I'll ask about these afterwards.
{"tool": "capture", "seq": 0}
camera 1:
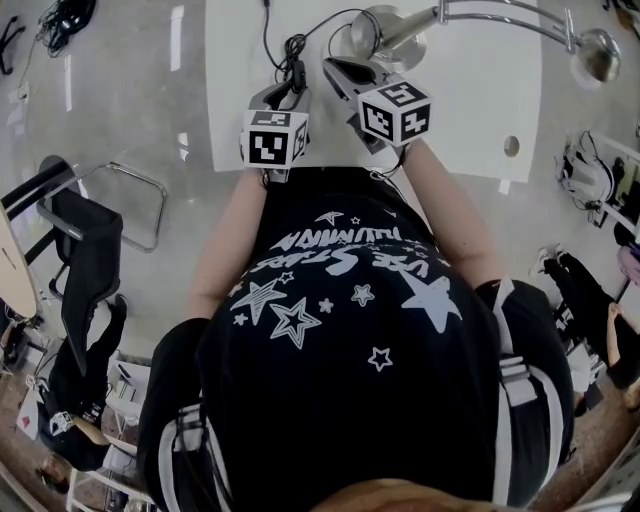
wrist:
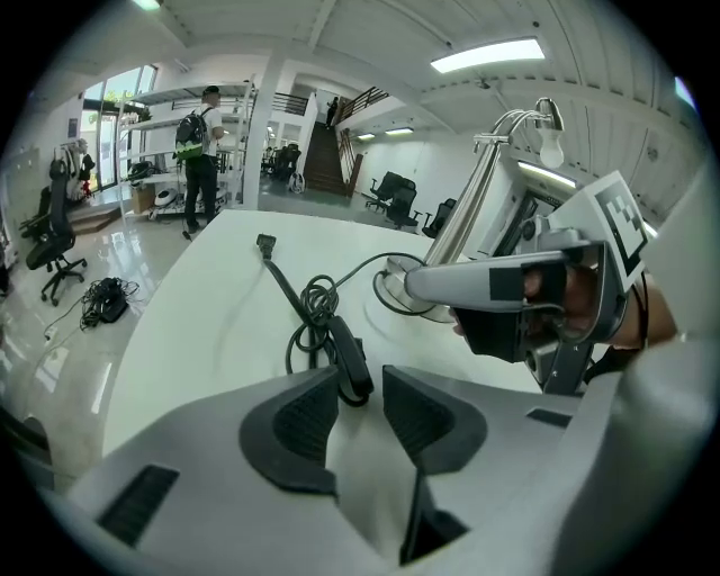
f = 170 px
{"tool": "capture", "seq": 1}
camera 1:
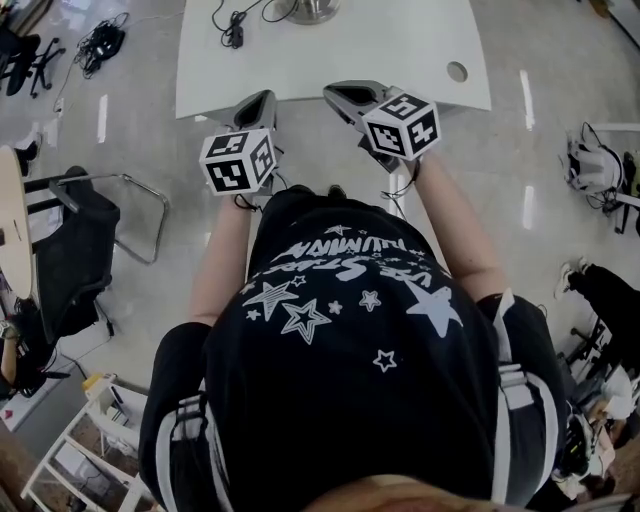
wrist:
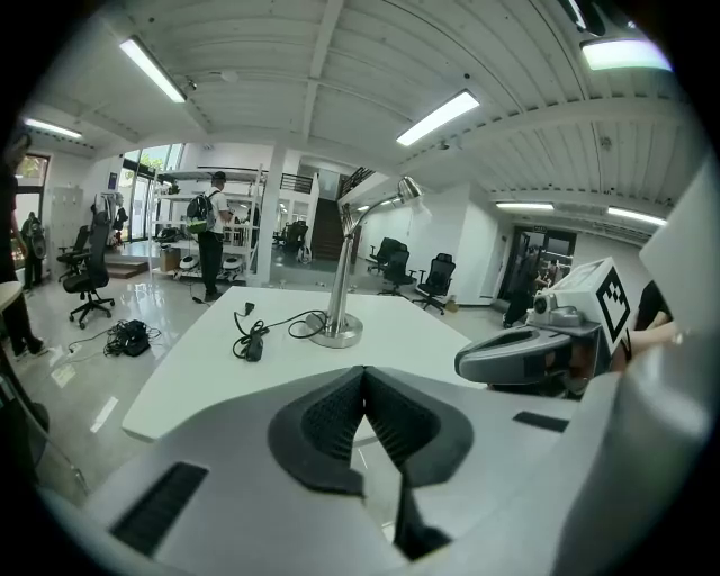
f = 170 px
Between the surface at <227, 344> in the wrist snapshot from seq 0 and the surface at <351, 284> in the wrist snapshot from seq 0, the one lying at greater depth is the surface at <351, 284> in the wrist snapshot from seq 0.
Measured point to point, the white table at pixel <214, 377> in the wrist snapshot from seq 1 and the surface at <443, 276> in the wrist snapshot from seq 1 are 3.50 metres apart.
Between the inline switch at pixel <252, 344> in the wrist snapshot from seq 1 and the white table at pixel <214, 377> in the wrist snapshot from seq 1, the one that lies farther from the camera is the inline switch.
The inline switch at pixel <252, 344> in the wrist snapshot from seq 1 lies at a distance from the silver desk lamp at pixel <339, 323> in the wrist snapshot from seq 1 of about 0.20 metres.
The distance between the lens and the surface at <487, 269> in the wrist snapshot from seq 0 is 0.09 metres.
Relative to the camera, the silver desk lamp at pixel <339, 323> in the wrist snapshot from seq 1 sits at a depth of 0.41 metres.
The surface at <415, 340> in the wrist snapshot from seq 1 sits 0.46 metres from the camera.
